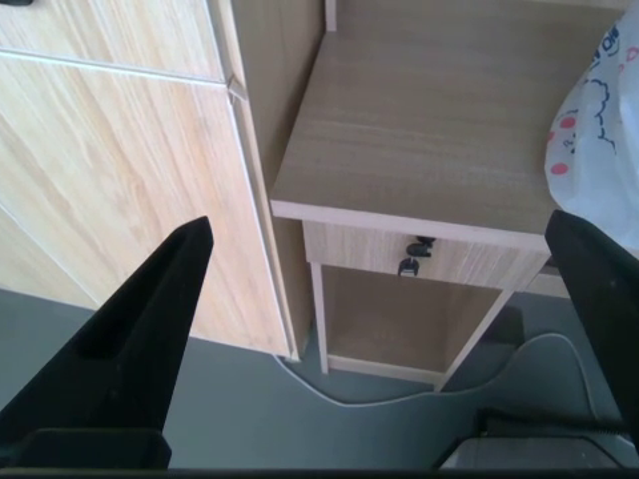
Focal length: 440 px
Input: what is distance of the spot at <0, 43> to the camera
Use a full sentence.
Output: The z-distance from the camera to the spot at <0, 43> is 44.1 centimeters.
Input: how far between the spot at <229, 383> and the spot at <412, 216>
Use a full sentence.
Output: A straight line from the spot at <229, 383> to the spot at <412, 216> would be 79.7 centimeters long.
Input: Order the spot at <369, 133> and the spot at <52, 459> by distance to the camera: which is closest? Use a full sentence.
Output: Depth-wise, of the spot at <369, 133> and the spot at <52, 459>, the nearer is the spot at <52, 459>.
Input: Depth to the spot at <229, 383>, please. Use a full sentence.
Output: From the viewpoint of this photo, the spot at <229, 383> is 108.8 centimeters away.
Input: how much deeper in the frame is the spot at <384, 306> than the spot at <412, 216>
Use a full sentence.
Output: The difference in camera distance, the spot at <384, 306> minus the spot at <412, 216>, is 58.4 centimeters.
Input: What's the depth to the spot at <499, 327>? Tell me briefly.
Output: The spot at <499, 327> sits 113.9 centimeters from the camera.
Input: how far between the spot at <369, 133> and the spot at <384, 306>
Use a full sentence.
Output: The segment joining the spot at <369, 133> and the spot at <384, 306> has a length of 59.2 centimeters.
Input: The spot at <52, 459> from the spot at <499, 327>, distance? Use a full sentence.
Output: The segment joining the spot at <52, 459> and the spot at <499, 327> has a length of 120.5 centimeters.
